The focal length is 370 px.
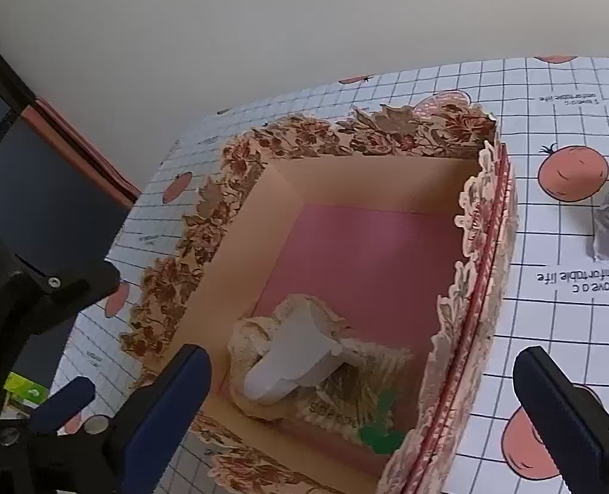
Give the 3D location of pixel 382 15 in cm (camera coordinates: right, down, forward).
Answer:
(9.2, -30.1, 39.4)

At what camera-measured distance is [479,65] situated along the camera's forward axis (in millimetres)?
388

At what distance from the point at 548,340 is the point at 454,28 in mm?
382

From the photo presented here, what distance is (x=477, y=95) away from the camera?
36.5 cm

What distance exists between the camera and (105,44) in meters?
0.579

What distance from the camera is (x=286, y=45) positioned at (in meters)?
0.490

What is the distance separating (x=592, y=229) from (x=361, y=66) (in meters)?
0.395

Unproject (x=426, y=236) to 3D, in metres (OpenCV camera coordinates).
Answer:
(0.107, -0.009, 0.307)

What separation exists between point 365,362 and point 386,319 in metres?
0.041

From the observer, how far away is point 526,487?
0.534 feet

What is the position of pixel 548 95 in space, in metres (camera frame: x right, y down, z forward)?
(0.261, -0.166, 0.305)

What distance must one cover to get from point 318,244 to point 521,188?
0.208 meters

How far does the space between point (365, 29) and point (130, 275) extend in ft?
1.836

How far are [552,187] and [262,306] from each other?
1.000 ft

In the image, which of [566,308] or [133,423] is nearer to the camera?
[133,423]

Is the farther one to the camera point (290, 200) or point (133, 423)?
point (290, 200)

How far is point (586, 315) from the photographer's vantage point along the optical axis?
196 millimetres

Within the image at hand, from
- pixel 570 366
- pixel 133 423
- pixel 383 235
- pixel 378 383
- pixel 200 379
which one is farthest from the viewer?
pixel 383 235

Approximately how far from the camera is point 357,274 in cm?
33.3

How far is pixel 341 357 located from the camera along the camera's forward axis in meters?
0.277

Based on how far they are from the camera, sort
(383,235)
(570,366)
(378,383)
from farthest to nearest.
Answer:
1. (383,235)
2. (378,383)
3. (570,366)

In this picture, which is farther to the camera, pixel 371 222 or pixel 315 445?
pixel 371 222

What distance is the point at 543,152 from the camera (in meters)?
0.279
